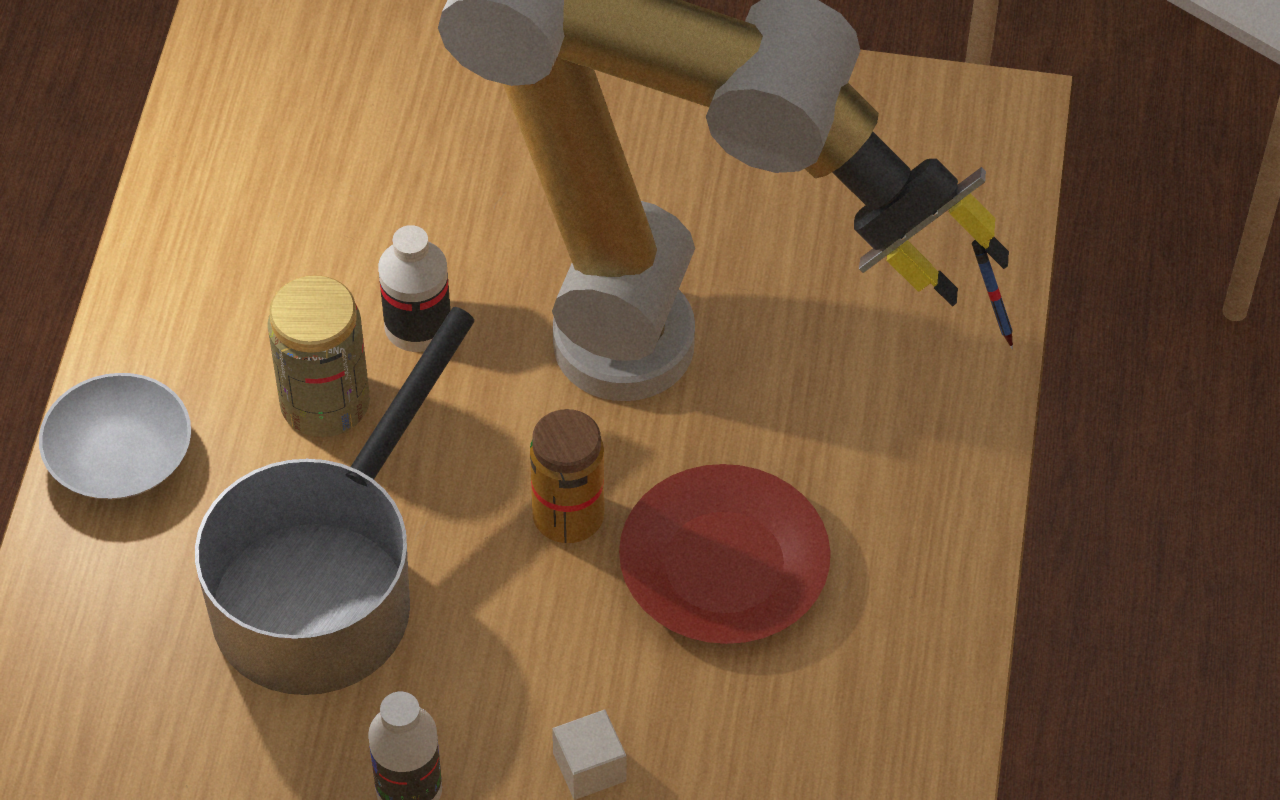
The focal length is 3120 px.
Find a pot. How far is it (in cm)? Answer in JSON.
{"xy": [317, 555], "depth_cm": 260.8}
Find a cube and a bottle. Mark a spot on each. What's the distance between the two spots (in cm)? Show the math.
Cube: at (589, 754), depth: about 245.6 cm
Bottle: at (413, 289), depth: about 266.1 cm
Difference across the image: about 40.3 cm
Depth difference = 266.1 - 245.6 = 20.5 cm
Total distance = sqrt(difference across the image^2 + depth difference^2) = sqrt(40.3^2 + 20.5^2) = 45.2 cm
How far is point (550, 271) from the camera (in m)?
2.78
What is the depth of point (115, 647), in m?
2.56
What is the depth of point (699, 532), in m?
2.62
